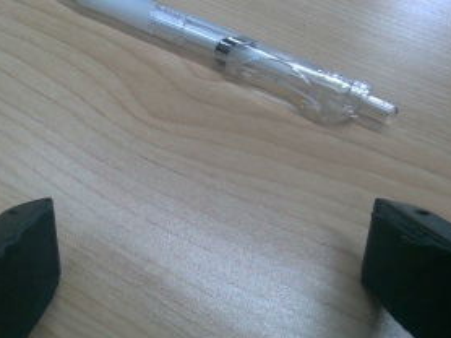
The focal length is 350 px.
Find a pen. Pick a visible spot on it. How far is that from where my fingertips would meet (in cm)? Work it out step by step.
Where the fingertips would meet: pixel (207, 215), depth ≈ 11.2 cm
Pen: pixel (333, 99), depth ≈ 12.2 cm
Ahead = object depth - fingertip depth = 12.2 - 11.2 = 1.0 cm
Right of the fingertips ≈ 4.5 cm
Down from the fingertips ≈ -3.9 cm
Distance = √(ahead² + right² + down²) = √(1.0² + 4.5² + (-3.9)²) = 6.0 cm
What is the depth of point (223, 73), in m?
0.136
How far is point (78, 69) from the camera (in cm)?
13.8
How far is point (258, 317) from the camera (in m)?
0.095
